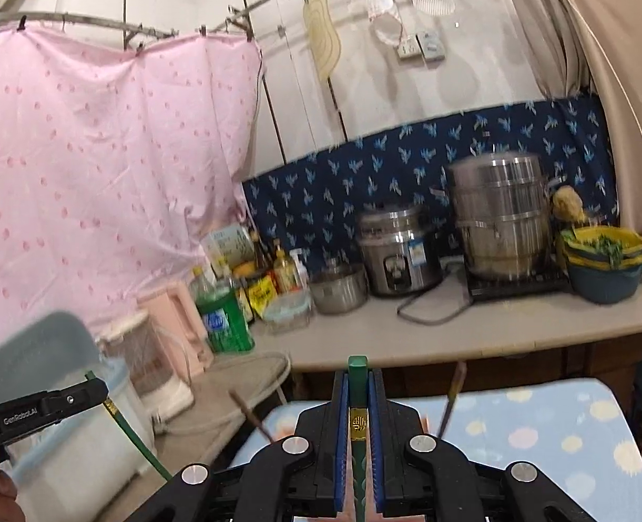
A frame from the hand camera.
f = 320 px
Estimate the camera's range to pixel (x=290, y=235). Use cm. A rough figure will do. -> 138
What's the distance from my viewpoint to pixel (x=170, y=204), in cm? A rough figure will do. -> 103
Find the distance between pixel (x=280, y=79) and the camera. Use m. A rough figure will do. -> 1.26
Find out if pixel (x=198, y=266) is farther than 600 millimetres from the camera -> yes
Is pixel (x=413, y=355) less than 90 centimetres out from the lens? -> yes
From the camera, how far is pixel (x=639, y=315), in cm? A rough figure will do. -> 45
